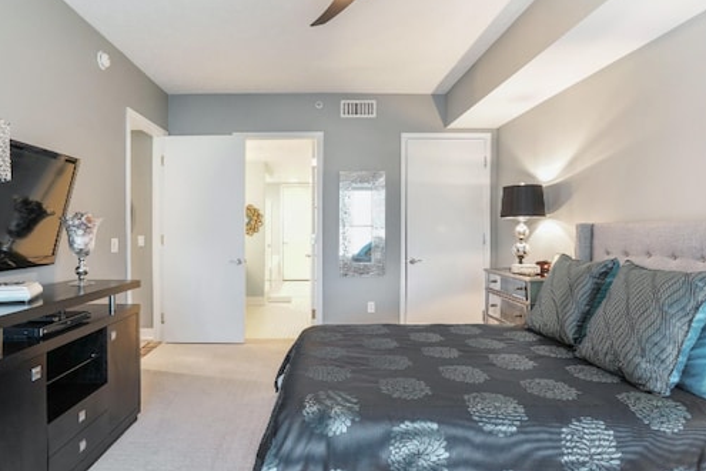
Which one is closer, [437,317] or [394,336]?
[394,336]

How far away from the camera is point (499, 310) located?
379cm

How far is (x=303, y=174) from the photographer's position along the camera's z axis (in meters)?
8.36

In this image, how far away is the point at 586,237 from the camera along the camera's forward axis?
2.83 meters

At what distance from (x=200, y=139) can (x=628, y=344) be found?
3.99 metres

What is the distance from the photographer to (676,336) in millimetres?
1529

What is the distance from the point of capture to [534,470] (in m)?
1.27

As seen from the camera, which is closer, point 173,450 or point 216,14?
point 173,450

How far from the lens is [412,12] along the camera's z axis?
9.16 ft

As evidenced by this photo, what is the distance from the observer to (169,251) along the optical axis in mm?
4227

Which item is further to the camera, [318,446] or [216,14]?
[216,14]

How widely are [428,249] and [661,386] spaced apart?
10.1ft

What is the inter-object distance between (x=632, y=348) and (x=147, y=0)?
10.5 ft

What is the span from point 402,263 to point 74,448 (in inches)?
131

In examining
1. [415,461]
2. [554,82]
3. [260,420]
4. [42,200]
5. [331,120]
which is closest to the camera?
[415,461]

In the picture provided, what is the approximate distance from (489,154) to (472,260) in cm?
116

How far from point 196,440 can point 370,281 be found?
100 inches

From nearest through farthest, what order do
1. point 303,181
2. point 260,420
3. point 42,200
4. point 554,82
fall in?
point 42,200 → point 260,420 → point 554,82 → point 303,181

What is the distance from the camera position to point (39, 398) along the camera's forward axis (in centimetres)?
166

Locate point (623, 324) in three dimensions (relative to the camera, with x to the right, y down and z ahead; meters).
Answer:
(1.08, 0.36, 1.72)

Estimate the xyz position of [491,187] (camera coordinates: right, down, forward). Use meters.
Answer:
(1.49, -0.52, 4.57)

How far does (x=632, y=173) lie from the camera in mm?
2564

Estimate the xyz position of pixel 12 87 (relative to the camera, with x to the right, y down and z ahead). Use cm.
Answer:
(-183, -79, 210)
